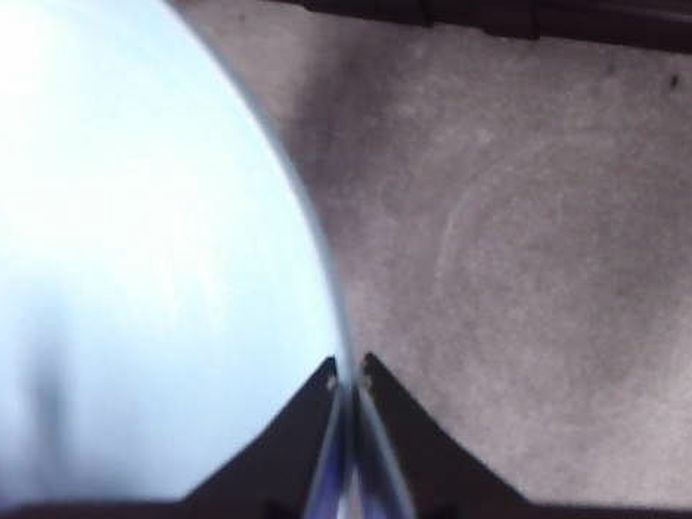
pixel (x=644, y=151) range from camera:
10.2 inches.
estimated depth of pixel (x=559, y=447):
10.4 inches.
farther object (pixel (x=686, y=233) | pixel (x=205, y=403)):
Pixel (x=686, y=233).
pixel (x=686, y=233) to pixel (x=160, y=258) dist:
7.6 inches.
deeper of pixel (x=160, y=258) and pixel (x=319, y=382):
Pixel (x=160, y=258).
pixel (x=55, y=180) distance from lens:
6.8 inches.
